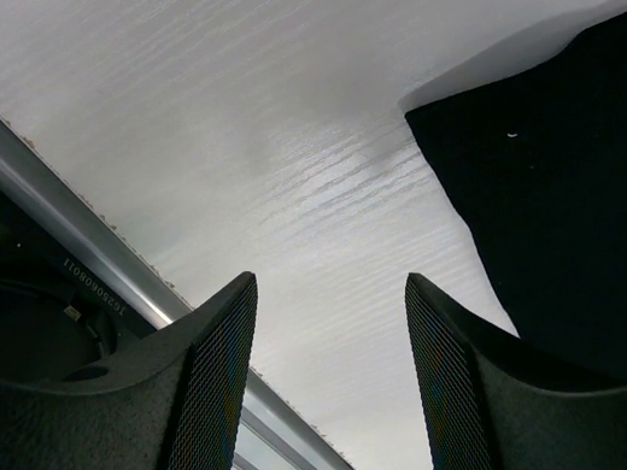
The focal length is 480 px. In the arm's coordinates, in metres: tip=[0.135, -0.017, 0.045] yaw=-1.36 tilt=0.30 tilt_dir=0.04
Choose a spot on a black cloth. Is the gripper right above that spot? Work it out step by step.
Black cloth: pixel (578, 165)
Going straight down, the gripper lands at: (324, 220)
Offset right in the picture ≈ 0.089 m
Offset up in the picture ≈ 0.025 m
Picture right, in the arm's axes = (cos(yaw), sin(yaw)) = (cos(-1.36), sin(-1.36)) = (0.209, -0.978)
Picture up, in the arm's axes = (-sin(yaw), cos(yaw)) = (0.978, 0.209)
Move = offset right × picture right + offset up × picture up = 0.089 × (0.209, -0.978) + 0.025 × (0.978, 0.209) = (0.043, -0.082) m
Goal = tip + move = (0.135, -0.017) + (0.043, -0.082) = (0.178, -0.099) m
Distance to move = √(0.043² + (-0.082)²) = 0.093 m
Lined up (within 0.02 m)? 0.093 ≥ 0.02, so no
